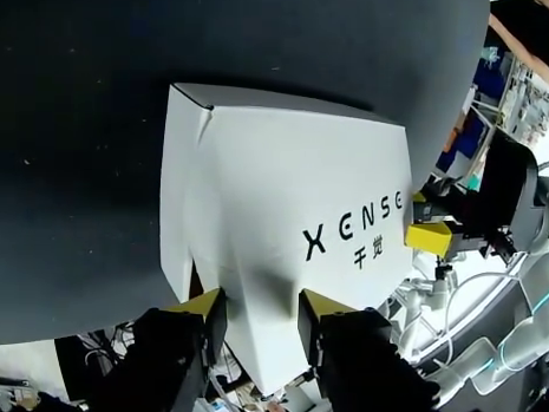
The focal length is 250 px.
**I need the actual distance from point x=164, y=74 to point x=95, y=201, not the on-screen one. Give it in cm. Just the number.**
8.1

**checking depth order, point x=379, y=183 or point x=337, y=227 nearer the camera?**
point x=337, y=227

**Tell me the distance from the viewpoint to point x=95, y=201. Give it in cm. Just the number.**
11.8

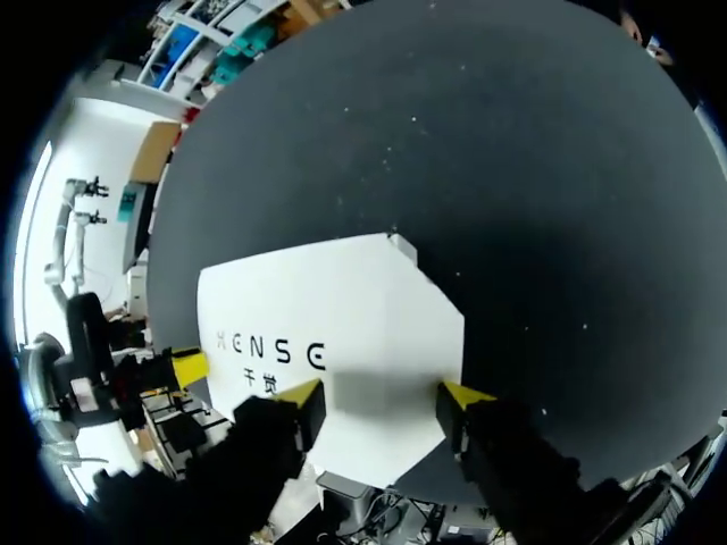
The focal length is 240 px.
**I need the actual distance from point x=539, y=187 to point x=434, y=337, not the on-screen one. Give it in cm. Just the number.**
11.4

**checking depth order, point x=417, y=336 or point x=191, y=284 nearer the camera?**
point x=417, y=336

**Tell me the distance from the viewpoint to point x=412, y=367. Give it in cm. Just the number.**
10.9

